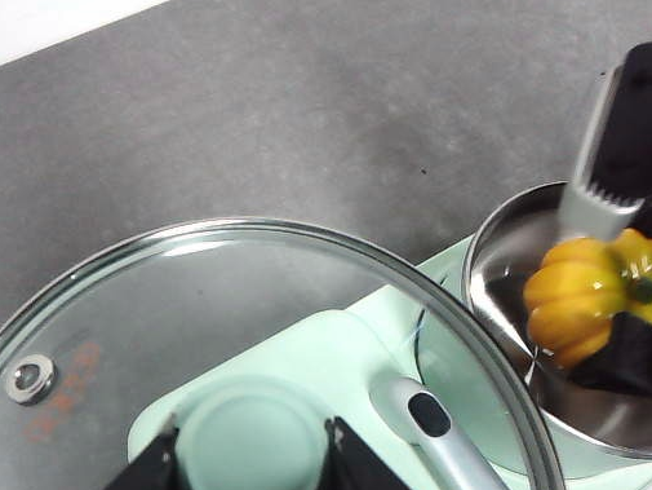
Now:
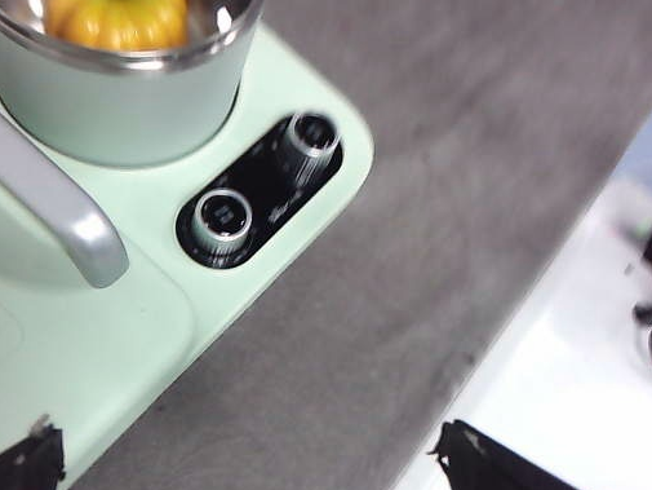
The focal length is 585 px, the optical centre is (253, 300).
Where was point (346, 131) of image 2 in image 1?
out of view
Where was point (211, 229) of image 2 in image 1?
out of view
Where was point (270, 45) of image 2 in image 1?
out of view
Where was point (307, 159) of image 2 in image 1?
out of view
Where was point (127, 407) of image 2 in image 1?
out of view
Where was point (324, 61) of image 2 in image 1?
out of view
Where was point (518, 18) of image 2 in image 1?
out of view
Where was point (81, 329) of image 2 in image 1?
out of view
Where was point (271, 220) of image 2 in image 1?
out of view
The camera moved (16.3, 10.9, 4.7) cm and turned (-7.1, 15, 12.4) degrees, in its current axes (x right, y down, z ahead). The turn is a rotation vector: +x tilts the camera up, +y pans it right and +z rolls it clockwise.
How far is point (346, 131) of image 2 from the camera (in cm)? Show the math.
In image 1: out of view, so can't triangulate
Depth by eye: about 39.0 cm
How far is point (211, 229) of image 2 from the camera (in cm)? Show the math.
In image 1: out of view, so can't triangulate
Depth by eye: about 32.6 cm
